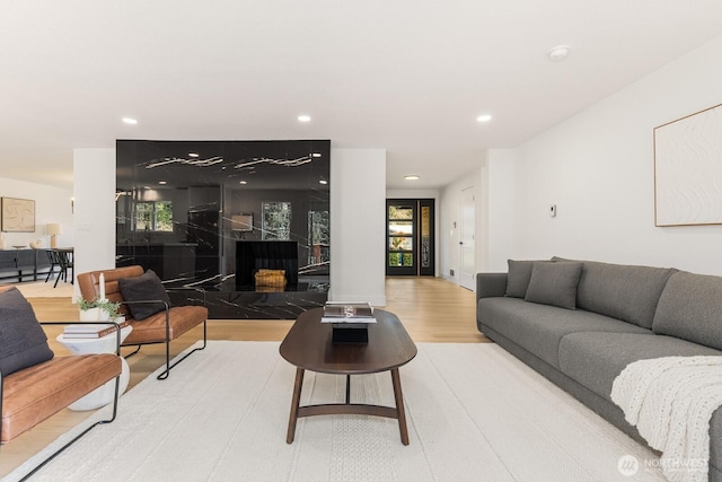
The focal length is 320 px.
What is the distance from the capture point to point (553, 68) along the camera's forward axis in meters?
2.59

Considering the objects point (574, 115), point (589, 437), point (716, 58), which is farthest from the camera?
point (574, 115)

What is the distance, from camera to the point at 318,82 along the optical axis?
9.32ft

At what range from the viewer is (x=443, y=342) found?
328 centimetres

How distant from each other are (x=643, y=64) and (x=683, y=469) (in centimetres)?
279

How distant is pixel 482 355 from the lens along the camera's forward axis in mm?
2924

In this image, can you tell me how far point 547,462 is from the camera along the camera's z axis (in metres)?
1.52

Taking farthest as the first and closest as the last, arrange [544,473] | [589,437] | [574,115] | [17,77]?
1. [574,115]
2. [17,77]
3. [589,437]
4. [544,473]

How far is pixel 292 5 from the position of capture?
6.26ft

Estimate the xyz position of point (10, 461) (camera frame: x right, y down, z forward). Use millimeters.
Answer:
(-1665, 1045, 1529)

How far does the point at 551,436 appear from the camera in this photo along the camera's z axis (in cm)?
172

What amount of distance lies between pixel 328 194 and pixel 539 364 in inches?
124

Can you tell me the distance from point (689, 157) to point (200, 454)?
370 cm

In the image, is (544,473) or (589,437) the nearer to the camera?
(544,473)

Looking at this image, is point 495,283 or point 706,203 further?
point 495,283

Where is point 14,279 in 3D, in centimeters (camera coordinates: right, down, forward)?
(-805, 89, 747)

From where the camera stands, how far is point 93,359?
1724 millimetres

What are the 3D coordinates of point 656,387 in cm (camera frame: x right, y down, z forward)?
(134, 67, 146)

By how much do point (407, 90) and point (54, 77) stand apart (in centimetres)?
304

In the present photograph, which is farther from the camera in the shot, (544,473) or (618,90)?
(618,90)

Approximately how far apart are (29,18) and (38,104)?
1.78 metres

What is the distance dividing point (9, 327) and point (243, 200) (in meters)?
3.14

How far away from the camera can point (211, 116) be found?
3.64 meters
